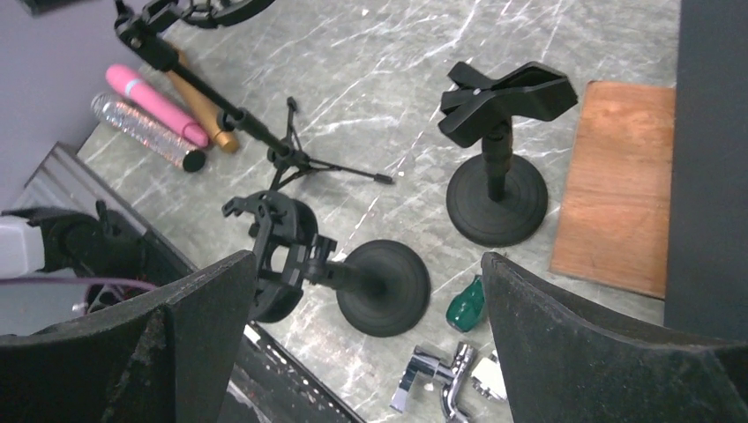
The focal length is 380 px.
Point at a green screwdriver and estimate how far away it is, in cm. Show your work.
Pixel: (466, 312)
Edges: (458, 294), (483, 317)
Size in pixels = sqrt((483 - 458)^2 + (317 - 294)^2) = 34 px
True size: about 3.3 cm
Distance = focal length * true size / size in pixels = 380 * 3.3 / 34 = 36.9 cm
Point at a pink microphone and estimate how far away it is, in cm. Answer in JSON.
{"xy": [125, 79], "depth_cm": 59.8}
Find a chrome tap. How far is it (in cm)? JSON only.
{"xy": [424, 363], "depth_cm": 38.8}
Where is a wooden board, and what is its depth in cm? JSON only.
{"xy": [611, 237], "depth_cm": 38.1}
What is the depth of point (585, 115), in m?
0.419
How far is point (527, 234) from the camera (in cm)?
40.5
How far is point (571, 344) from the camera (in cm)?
7.6
